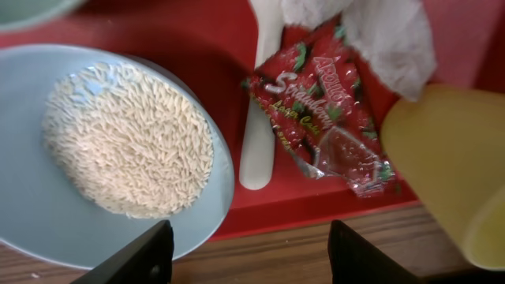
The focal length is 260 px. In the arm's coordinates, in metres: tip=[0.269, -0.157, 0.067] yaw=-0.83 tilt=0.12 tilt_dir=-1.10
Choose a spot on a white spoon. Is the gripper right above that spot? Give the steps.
White spoon: pixel (260, 125)
Where the gripper would land: (237, 140)
Gap right in the picture ~ 0.014 m
Gap up in the picture ~ 0.010 m
Picture right, in the arm's axes = (cos(yaw), sin(yaw)) = (cos(-0.83), sin(-0.83)) = (0.675, -0.738)
Picture up, in the arm's axes = (-sin(yaw), cos(yaw)) = (0.738, 0.675)
Move = gap right * picture right + gap up * picture up = 0.014 * (0.675, -0.738) + 0.010 * (0.738, 0.675) = (0.017, -0.004) m
New position = tip + move = (0.269, -0.157) + (0.017, -0.004) = (0.286, -0.161) m
Distance to move = sqrt(0.017**2 + (-0.004)**2) = 0.017 m
Lined up (within 0.02 m)? 0.017 < 0.02, so yes
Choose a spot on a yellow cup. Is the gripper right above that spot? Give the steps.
Yellow cup: pixel (450, 165)
Where the gripper would land: (237, 140)
Gap right in the picture ~ 0.094 m
Gap up in the picture ~ 0.011 m (measured in the arm's xy plane; from this camera angle, the point appears below the landing spot)
Picture right, in the arm's axes = (cos(yaw), sin(yaw)) = (cos(-0.83), sin(-0.83)) = (0.675, -0.738)
Picture up, in the arm's axes = (-sin(yaw), cos(yaw)) = (0.738, 0.675)
Move = gap right * picture right + gap up * picture up = 0.094 * (0.675, -0.738) + 0.011 * (0.738, 0.675) = (0.072, -0.062) m
New position = tip + move = (0.269, -0.157) + (0.072, -0.062) = (0.341, -0.219) m
Distance to move = sqrt(0.072**2 + (-0.062)**2) = 0.095 m
Lined up (within 0.02 m)? 0.095 >= 0.02, so no
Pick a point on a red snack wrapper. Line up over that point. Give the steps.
Red snack wrapper: pixel (320, 118)
Where the gripper would land: (237, 140)
Gap right in the picture ~ 0.048 m
Gap up in the picture ~ 0.017 m
Picture right, in the arm's axes = (cos(yaw), sin(yaw)) = (cos(-0.83), sin(-0.83)) = (0.675, -0.738)
Picture up, in the arm's axes = (-sin(yaw), cos(yaw)) = (0.738, 0.675)
Move = gap right * picture right + gap up * picture up = 0.048 * (0.675, -0.738) + 0.017 * (0.738, 0.675) = (0.045, -0.024) m
New position = tip + move = (0.269, -0.157) + (0.045, -0.024) = (0.314, -0.181) m
Distance to move = sqrt(0.045**2 + (-0.024)**2) = 0.051 m
Lined up already (within 0.02 m)? 0.051 >= 0.02, so no
